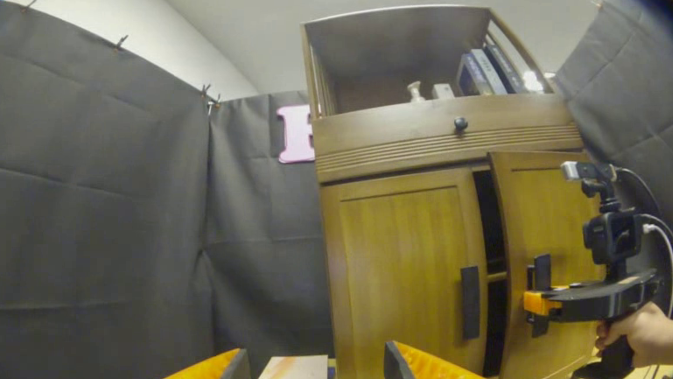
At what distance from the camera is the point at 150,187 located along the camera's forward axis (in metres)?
0.959

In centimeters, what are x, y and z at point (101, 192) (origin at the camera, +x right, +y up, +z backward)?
(-83.2, 1.2, -73.9)

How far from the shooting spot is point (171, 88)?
1.235 m

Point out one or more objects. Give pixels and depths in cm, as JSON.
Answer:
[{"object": "wooden shoe cabinet", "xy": [419, 130], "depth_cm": 51.5}, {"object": "handle", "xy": [540, 279], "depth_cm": 32.1}]

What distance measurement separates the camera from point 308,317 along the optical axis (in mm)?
1058

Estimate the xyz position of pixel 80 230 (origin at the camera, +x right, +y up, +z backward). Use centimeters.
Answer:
(-83.2, -13.0, -61.8)

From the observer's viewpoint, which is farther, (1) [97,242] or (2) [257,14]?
(2) [257,14]

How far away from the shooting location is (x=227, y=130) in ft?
4.549

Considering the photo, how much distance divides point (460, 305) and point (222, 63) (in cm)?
262.4

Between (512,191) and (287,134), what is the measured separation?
3.858 ft

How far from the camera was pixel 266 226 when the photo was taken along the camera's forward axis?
1.186m

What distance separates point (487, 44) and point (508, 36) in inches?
5.83

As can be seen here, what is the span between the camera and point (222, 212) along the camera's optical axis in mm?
1193

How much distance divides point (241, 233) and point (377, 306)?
876mm

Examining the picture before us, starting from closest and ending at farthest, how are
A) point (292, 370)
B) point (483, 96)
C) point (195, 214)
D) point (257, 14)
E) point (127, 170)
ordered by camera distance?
point (483, 96) → point (292, 370) → point (127, 170) → point (195, 214) → point (257, 14)

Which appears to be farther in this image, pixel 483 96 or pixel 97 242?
pixel 97 242

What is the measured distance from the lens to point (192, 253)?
104.3 cm

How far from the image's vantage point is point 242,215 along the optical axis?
1195mm
